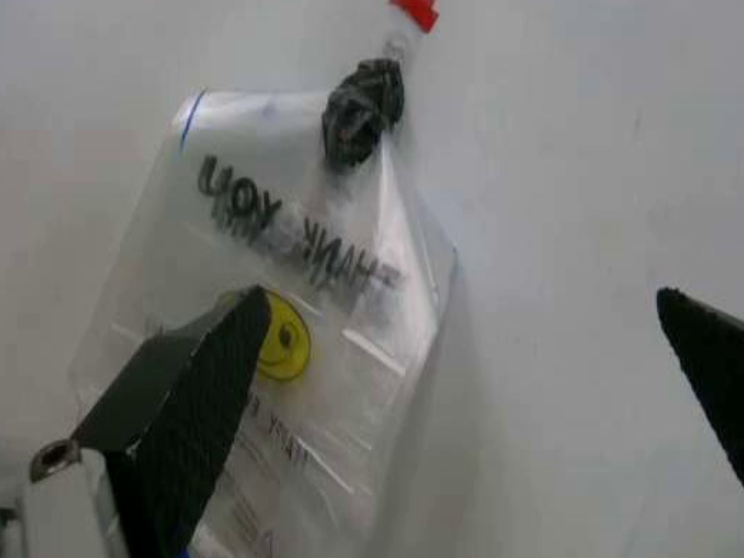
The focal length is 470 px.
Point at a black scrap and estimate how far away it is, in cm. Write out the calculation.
Position in the image: (364, 107)
Opposite edges: (334, 90), (381, 129)
Span in the image = √((381 − 334)² + (129 − 90)²) = 61 px
Real span ≈ 6.0 cm
Depth = focal length × real span ÷ span in the image = 470 × 6.0 ÷ 61 = 46.2 cm
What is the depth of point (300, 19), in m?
0.535
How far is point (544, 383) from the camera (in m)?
0.477
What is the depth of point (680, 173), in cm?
46.9
